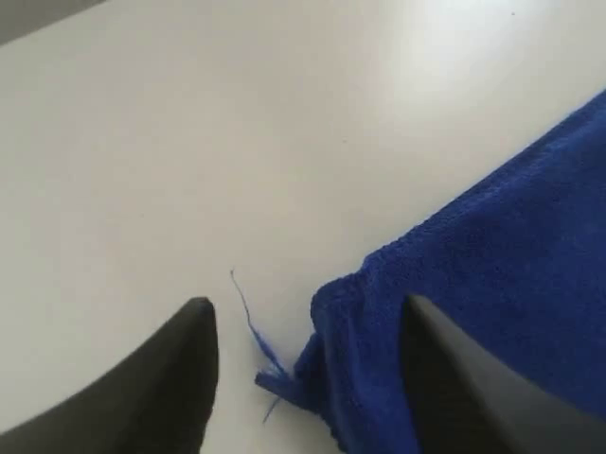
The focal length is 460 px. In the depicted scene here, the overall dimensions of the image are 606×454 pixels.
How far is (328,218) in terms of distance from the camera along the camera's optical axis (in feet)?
0.677

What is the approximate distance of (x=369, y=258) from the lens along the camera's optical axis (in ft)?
0.631

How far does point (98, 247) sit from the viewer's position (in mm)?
198

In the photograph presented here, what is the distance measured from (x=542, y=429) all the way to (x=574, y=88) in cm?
22.7

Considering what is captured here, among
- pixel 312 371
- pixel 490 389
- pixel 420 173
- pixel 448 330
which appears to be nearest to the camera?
pixel 490 389

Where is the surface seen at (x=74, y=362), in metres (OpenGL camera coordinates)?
(-0.086, -0.059, -0.178)

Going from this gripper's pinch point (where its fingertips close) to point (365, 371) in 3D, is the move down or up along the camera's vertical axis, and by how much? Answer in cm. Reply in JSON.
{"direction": "down", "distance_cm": 2.9}

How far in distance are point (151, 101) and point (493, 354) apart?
191 mm

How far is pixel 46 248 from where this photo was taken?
198 mm

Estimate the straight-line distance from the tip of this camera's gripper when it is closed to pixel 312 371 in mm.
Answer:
64

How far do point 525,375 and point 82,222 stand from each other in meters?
0.189

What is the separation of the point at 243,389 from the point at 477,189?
0.129 meters

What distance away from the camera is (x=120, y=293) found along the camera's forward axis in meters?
0.190

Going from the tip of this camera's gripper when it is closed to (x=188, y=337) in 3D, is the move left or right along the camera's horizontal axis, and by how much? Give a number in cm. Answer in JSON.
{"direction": "left", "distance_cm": 2.4}

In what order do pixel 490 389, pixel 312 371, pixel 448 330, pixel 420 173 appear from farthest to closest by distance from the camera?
pixel 420 173 > pixel 312 371 > pixel 448 330 > pixel 490 389

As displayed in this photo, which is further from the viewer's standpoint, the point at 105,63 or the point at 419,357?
the point at 105,63

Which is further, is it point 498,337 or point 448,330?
point 498,337

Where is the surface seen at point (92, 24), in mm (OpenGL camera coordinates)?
(-114, 99, -257)

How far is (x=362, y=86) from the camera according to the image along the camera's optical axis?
240 millimetres

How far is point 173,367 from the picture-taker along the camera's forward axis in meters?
0.084

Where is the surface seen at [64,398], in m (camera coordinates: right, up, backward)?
(-0.087, -0.071, -0.173)

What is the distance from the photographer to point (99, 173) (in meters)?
0.214

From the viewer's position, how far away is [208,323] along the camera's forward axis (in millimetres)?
107

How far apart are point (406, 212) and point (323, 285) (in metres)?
0.051

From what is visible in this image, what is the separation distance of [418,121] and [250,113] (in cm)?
8.3

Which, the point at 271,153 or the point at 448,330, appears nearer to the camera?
the point at 448,330

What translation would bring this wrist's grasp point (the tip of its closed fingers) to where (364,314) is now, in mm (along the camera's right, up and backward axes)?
(23, -10, -61)
